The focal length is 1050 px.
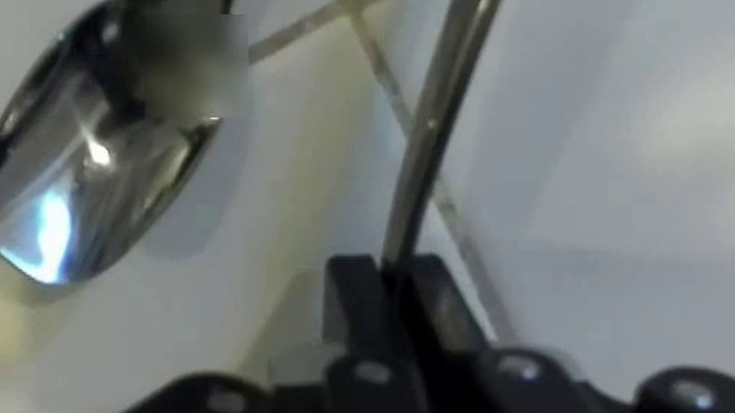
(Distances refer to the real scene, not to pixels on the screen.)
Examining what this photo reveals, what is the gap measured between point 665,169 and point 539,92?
28 mm

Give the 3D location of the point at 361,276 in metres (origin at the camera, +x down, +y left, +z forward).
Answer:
(0.011, 0.001, 0.161)

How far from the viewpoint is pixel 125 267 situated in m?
0.179

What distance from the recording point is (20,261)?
0.505ft

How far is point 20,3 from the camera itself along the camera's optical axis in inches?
6.39

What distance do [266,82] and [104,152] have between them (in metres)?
0.032

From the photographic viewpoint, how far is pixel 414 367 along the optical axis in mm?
136

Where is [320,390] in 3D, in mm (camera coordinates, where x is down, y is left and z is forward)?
(22, 6, 128)

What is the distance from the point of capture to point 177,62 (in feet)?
0.523

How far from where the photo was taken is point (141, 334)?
0.183 meters

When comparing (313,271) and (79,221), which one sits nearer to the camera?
(79,221)

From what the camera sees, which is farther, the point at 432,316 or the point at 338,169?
the point at 338,169

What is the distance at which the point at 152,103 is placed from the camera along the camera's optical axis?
0.157 meters

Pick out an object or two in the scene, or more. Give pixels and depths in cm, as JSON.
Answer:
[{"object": "spoon", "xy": [95, 135], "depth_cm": 15.5}]

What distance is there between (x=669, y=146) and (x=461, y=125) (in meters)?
0.037

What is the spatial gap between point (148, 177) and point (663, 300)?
0.099 m

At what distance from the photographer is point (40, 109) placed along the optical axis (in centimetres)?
15.4
